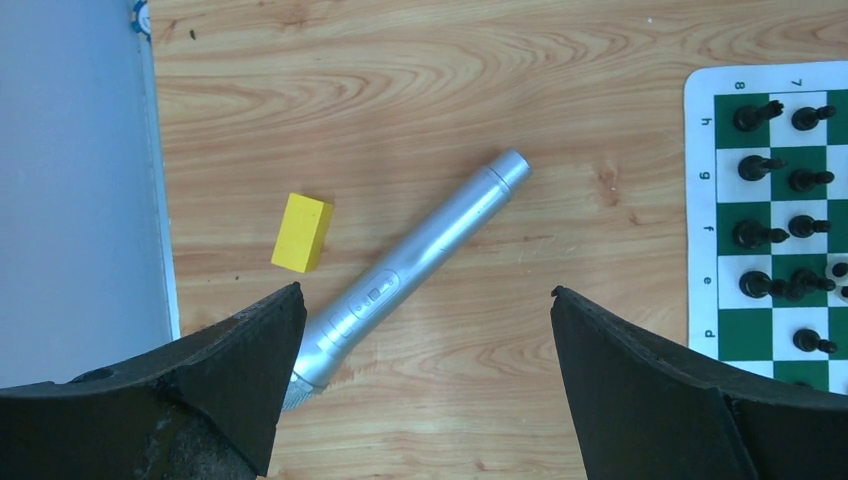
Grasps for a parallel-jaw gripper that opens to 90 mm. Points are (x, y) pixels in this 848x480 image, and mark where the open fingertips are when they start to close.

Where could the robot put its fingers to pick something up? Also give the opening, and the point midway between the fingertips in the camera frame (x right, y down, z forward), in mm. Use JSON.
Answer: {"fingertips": [[277, 223], [338, 242]], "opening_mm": 47, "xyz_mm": [-89, -8, 309]}

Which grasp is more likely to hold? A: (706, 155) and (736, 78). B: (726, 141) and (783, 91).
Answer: B

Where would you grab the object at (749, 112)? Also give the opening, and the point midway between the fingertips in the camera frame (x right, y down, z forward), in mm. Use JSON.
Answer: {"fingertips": [[736, 153], [766, 76]], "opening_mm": 55, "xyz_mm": [215, -87, 288]}

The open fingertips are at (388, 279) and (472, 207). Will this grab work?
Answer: No

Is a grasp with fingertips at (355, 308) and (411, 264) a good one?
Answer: No

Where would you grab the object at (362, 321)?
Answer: [[375, 241], [431, 296]]

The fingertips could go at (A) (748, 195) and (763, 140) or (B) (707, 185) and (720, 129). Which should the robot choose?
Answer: A

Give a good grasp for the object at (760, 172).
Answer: [[750, 141], [761, 193]]

